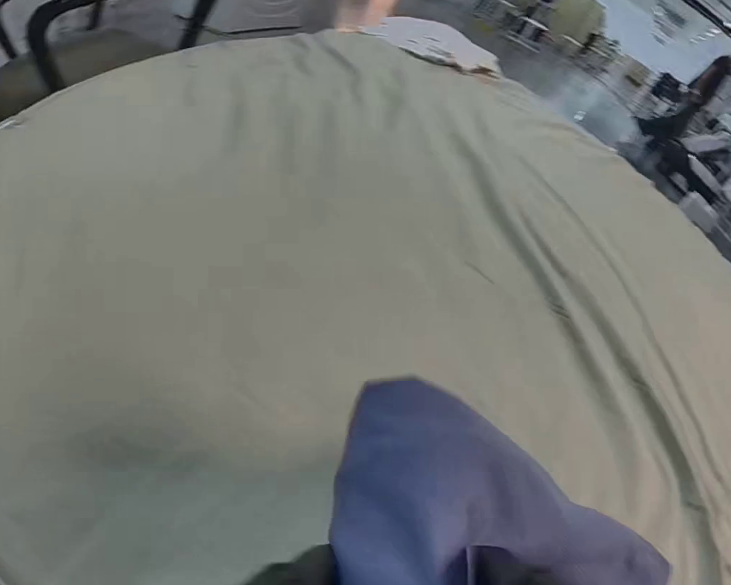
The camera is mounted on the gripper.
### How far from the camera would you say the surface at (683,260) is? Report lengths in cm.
56.0 cm

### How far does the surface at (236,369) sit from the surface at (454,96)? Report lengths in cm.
58.2 cm

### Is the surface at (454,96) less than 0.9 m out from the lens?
yes

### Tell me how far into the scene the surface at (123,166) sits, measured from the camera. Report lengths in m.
0.305 m

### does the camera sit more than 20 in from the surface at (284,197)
no

